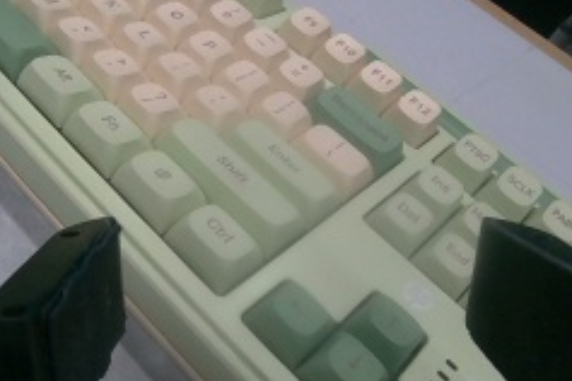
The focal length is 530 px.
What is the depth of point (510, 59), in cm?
35.7
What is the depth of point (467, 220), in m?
0.17
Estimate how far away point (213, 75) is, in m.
0.19
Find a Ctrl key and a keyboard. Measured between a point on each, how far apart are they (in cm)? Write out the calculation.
Ctrl key: at (208, 239), depth ≈ 13.8 cm
Keyboard: at (189, 112), depth ≈ 17.1 cm
Difference across the image ≈ 4.2 cm
Depth difference = 17.1 − 13.8 = 3.3 cm
Total distance = √(difference across the image² + depth difference²) = √(4.2² + 3.3²) = 5.3 cm
